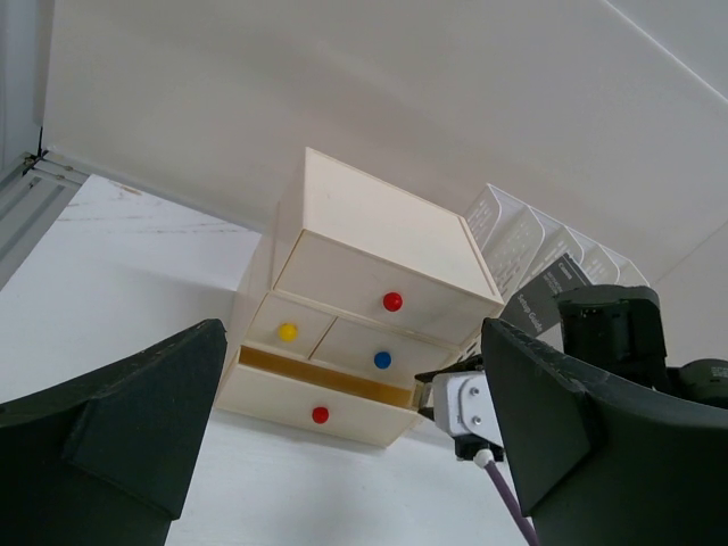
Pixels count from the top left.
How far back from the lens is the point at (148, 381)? Depth: 97 mm.
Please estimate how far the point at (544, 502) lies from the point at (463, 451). 228 mm
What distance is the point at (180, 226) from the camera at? Around 669 mm.
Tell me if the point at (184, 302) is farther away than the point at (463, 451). Yes
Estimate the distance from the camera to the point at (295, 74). Its depth is about 632 mm.
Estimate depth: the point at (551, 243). Roughly 721 mm from the viewpoint.
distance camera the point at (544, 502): Looks like 96 mm.
